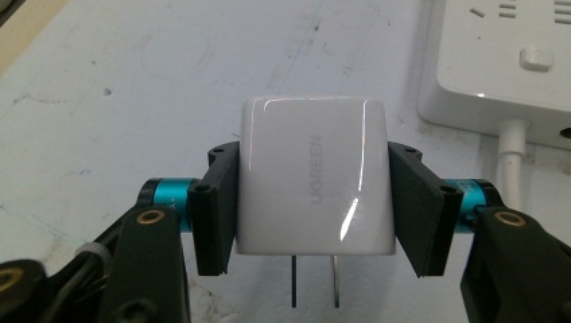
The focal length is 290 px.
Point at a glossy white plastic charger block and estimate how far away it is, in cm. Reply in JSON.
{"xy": [315, 199], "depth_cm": 7.4}
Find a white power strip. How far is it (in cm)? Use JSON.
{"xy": [496, 74], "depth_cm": 13.6}
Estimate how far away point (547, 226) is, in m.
0.136
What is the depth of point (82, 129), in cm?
18.8
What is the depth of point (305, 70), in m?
0.187
